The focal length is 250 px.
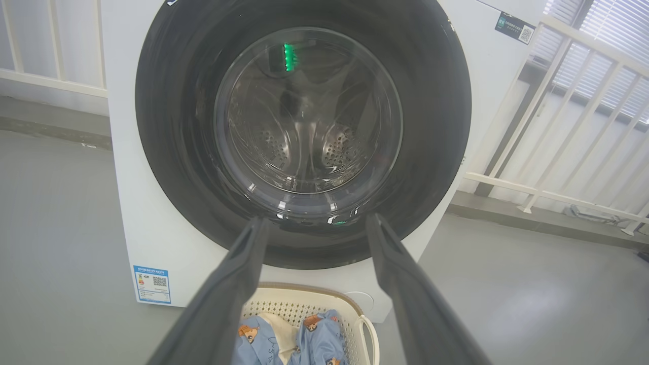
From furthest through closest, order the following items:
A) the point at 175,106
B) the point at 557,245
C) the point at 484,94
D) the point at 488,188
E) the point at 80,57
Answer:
1. the point at 488,188
2. the point at 557,245
3. the point at 80,57
4. the point at 484,94
5. the point at 175,106

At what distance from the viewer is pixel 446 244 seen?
1.147m

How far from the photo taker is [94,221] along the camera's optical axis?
739 mm

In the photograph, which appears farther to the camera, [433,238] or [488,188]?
[488,188]

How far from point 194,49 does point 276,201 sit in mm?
263

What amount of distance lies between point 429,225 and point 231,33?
18.53 inches

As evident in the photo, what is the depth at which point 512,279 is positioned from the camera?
3.357ft

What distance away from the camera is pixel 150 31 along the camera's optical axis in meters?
0.298

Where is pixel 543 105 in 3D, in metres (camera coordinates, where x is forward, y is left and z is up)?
(1.318, -1.188, 0.492)

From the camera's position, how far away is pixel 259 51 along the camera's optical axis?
0.350 m

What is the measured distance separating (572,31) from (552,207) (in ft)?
3.510

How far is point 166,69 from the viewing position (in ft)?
1.036

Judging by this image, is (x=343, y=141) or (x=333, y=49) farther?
(x=343, y=141)

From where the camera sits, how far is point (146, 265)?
1.605 feet

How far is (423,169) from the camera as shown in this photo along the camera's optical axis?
407mm

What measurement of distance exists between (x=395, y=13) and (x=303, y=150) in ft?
0.800

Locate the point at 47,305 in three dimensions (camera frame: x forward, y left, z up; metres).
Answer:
(0.496, 0.586, -0.233)
